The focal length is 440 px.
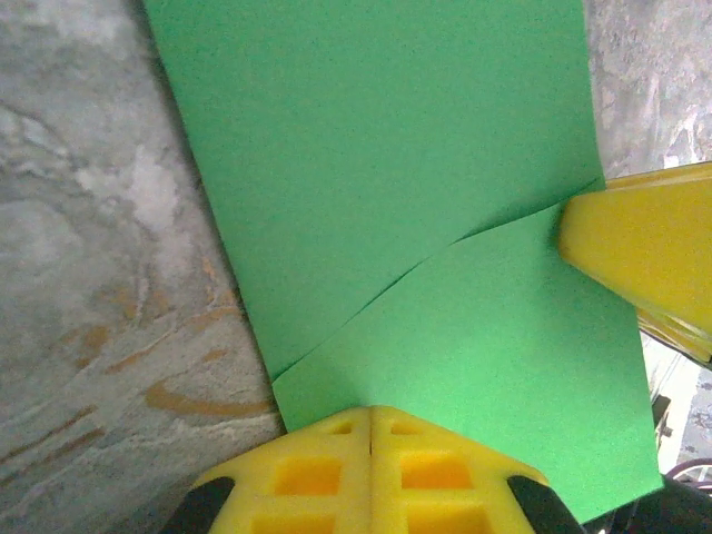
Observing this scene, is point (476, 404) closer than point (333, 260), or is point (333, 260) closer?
point (333, 260)

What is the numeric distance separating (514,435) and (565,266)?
0.044 meters

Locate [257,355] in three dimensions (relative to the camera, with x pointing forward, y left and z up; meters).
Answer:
(0.071, 0.017, -0.014)

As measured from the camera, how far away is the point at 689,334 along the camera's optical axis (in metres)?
0.094

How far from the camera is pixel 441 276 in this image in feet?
0.297

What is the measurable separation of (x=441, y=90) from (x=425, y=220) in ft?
0.079

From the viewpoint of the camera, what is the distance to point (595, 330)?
0.369 feet

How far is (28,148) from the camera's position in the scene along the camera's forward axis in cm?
4.4

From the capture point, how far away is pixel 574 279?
4.22 inches

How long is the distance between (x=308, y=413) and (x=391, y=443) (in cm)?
1.6

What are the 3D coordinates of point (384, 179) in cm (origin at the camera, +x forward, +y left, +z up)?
(7.6, -0.4, 1.5)

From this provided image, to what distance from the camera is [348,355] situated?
8.1cm

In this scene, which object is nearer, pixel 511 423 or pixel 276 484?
pixel 276 484

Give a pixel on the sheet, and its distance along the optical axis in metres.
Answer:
(378, 146), 0.073 metres

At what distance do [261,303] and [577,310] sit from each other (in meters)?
0.081

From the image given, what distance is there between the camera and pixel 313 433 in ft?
0.252

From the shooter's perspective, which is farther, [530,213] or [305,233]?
[530,213]

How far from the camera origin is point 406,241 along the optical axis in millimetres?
84
